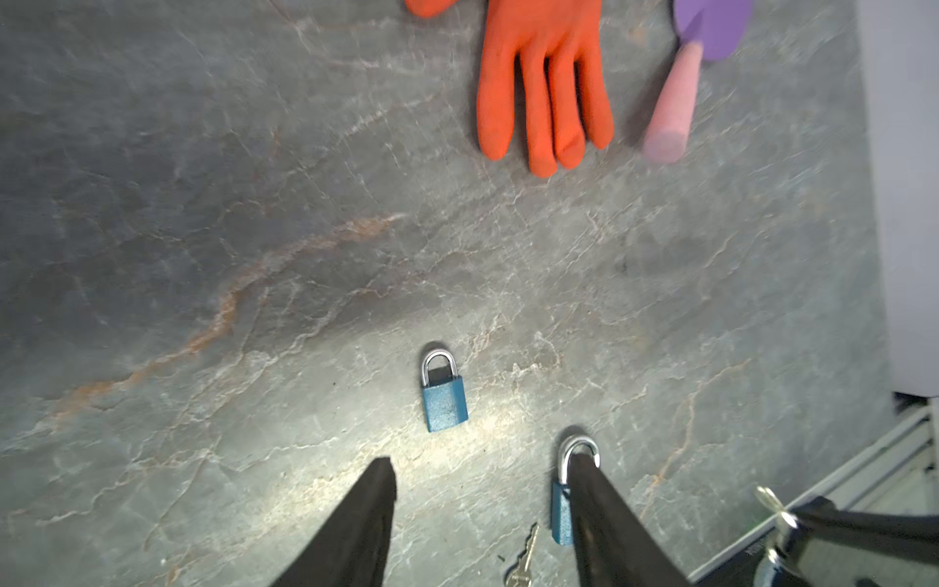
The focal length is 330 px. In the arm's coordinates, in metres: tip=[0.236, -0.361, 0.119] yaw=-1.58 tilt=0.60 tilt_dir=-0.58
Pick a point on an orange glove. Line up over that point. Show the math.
Orange glove: at (536, 29)
Spot straight below the gripper: (409, 388)
Error right in the picture ≈ 0.068 m
Error up in the picture ≈ 0.199 m
Picture right, in the arm's axes = (cos(yaw), sin(yaw)) = (cos(-1.58), sin(-1.58)) = (-0.009, -1.000)
Picture up, in the arm's axes = (-sin(yaw), cos(yaw)) = (1.000, -0.009)
Move = error right × picture right + error up × picture up = 0.068 × (-0.009, -1.000) + 0.199 × (1.000, -0.009) = (0.198, -0.070) m
New position = tip + move = (0.236, -0.361) + (0.198, -0.070) = (0.434, -0.431) m
Length of the move = √(0.198² + (-0.070)²) = 0.210 m
Lined up to begin with (within 0.02 m)? 0.210 ≥ 0.02, so no
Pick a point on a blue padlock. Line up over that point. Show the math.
Blue padlock: at (445, 396)
Spot straight below the gripper: (409, 388)
Error right in the picture ≈ 0.019 m
Error up in the picture ≈ -0.004 m
Picture right, in the arm's axes = (cos(yaw), sin(yaw)) = (cos(-1.58), sin(-1.58)) = (-0.009, -1.000)
Picture up, in the arm's axes = (-sin(yaw), cos(yaw)) = (1.000, -0.009)
Move = error right × picture right + error up × picture up = 0.019 × (-0.009, -1.000) + (-0.004) × (1.000, -0.009) = (-0.004, -0.019) m
New position = tip + move = (0.236, -0.361) + (-0.004, -0.019) = (0.232, -0.380) m
Length of the move = √((-0.004)² + (-0.019)²) = 0.019 m
Lined up to begin with (within 0.02 m)? 0.019 < 0.02, so yes
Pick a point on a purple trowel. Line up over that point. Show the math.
Purple trowel: at (709, 21)
Spot straight below the gripper: (409, 388)
Error right in the picture ≈ 0.228 m
Error up in the picture ≈ 0.252 m
Picture right, in the arm's axes = (cos(yaw), sin(yaw)) = (cos(-1.58), sin(-1.58)) = (-0.009, -1.000)
Picture up, in the arm's axes = (-sin(yaw), cos(yaw)) = (1.000, -0.009)
Move = error right × picture right + error up × picture up = 0.228 × (-0.009, -1.000) + 0.252 × (1.000, -0.009) = (0.250, -0.230) m
New position = tip + move = (0.236, -0.361) + (0.250, -0.230) = (0.486, -0.591) m
Length of the move = √(0.250² + (-0.230)²) = 0.340 m
Lined up to begin with (within 0.02 m)? 0.340 ≥ 0.02, so no
